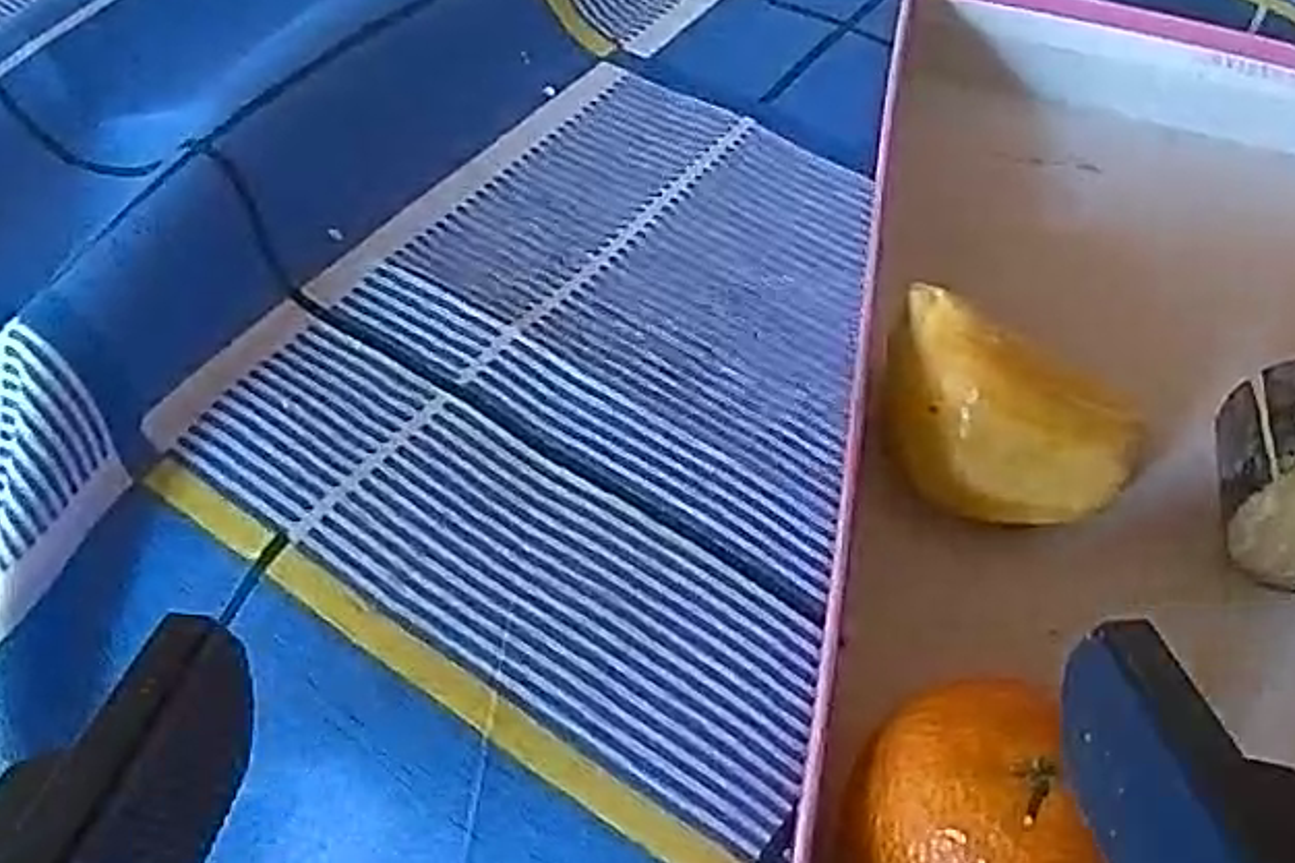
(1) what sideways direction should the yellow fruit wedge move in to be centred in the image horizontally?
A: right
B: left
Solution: B
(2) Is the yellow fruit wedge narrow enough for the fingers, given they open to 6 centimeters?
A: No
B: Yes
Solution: B
